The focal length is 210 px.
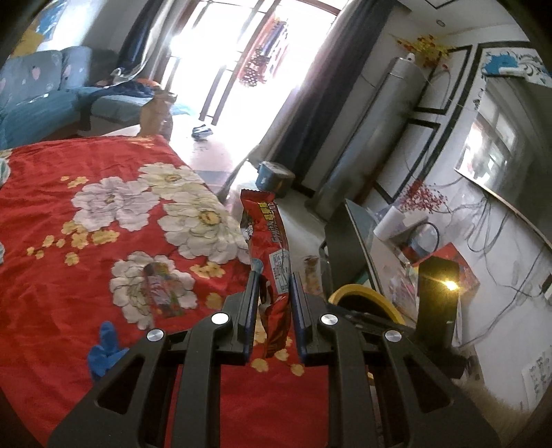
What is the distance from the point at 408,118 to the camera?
152.1cm

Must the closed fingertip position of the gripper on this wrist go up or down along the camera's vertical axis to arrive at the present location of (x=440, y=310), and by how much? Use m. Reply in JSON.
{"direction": "down", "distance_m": 0.036}

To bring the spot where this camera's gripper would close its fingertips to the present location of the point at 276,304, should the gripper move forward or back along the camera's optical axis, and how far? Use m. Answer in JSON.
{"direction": "back", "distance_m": 0.028}

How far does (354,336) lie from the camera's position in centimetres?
6.4

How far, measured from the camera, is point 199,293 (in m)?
0.239

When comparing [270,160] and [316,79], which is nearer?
[316,79]

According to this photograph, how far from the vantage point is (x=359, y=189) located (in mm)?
1871

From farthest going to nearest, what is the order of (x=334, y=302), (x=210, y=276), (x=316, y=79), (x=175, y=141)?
(x=316, y=79), (x=175, y=141), (x=334, y=302), (x=210, y=276)

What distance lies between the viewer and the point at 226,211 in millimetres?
396

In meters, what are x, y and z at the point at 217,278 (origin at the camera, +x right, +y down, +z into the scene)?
(-0.078, 0.071, 0.275)

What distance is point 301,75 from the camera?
159.5 cm

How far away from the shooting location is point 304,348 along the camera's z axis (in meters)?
0.064

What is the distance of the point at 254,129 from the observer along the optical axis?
2.397 m

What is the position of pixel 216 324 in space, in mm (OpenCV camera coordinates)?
(-21, 36, 70)

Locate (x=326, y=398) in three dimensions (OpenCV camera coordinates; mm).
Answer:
(61, 204, 183)

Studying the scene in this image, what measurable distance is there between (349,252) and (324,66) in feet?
5.434

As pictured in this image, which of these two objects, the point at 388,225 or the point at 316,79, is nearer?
the point at 388,225

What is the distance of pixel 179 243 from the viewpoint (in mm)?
286

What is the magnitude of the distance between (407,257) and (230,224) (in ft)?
3.264

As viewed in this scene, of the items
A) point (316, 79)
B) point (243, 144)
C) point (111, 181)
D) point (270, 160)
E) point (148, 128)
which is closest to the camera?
point (111, 181)

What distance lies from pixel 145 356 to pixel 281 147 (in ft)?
6.830

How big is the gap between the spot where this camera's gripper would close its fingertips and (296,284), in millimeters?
28

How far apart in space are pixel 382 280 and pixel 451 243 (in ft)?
1.581

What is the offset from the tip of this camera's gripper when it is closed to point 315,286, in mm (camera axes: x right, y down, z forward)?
(46, 33, 98)

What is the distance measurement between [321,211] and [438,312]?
74.08 inches

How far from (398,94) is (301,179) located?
1316 mm

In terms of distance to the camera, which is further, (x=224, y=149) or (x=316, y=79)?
(x=316, y=79)
